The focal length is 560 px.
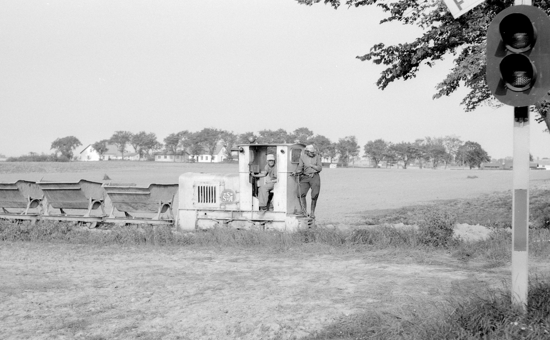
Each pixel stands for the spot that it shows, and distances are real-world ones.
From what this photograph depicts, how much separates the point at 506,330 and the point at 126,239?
8.86 metres

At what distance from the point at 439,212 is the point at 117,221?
24.4 feet

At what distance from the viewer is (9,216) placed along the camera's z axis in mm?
14248

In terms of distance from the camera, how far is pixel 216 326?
5.53 m

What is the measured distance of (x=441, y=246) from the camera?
1011cm

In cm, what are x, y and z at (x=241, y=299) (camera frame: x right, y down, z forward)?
(-40, 155, 662)

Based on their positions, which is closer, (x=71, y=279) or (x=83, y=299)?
(x=83, y=299)

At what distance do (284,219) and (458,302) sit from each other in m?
7.39

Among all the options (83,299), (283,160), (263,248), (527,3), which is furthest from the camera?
(283,160)

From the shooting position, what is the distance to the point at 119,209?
542 inches

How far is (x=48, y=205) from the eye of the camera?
1453 centimetres

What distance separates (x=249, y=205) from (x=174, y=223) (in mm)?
1912

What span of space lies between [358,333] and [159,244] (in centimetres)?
696

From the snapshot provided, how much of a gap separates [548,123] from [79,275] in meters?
9.63

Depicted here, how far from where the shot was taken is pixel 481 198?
2802cm

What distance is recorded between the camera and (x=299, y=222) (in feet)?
39.7

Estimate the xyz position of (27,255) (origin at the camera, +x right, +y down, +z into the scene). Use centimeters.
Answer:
(-459, 158, 1023)

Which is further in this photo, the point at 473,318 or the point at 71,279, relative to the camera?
the point at 71,279

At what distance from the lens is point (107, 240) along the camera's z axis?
1151cm

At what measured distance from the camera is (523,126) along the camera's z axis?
493 centimetres

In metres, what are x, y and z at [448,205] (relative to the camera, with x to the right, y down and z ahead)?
(7.49, 1.55, 24.11)

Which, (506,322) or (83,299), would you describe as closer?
(506,322)

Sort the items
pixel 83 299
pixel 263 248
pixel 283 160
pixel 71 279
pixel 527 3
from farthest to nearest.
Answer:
pixel 283 160, pixel 263 248, pixel 71 279, pixel 83 299, pixel 527 3
